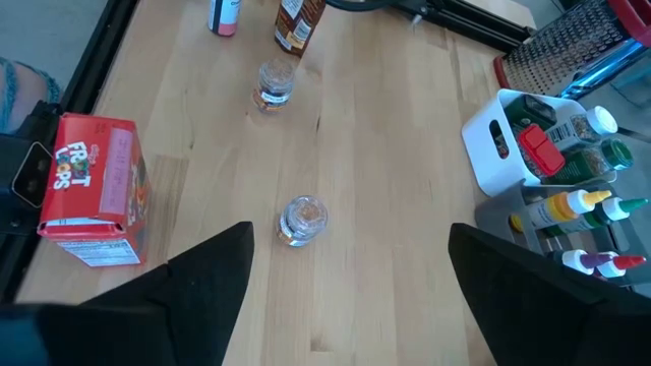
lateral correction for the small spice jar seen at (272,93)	6.7 cm to the left
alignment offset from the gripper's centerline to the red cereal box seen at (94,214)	13.6 cm to the left / 2.4 cm down
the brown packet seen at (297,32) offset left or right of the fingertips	4.4 cm to the left
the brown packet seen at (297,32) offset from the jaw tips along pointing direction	35.9 cm
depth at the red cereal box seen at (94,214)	17.9 cm
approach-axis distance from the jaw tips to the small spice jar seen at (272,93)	27.7 cm
